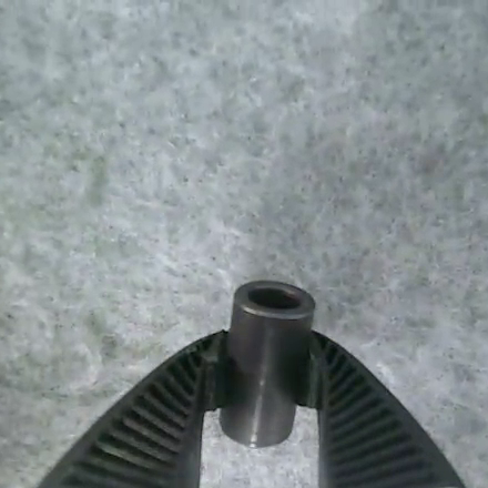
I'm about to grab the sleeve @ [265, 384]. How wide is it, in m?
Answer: Close to 0.020 m.
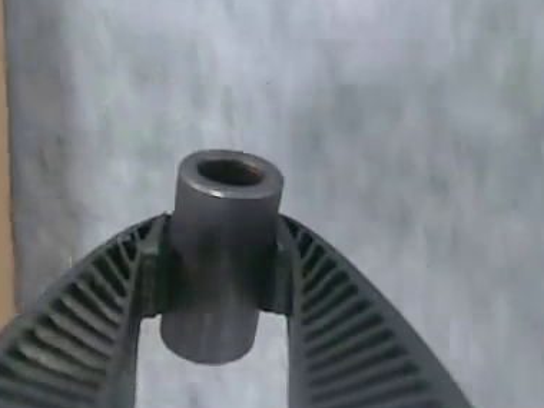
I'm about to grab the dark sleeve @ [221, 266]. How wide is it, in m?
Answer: Close to 0.018 m.
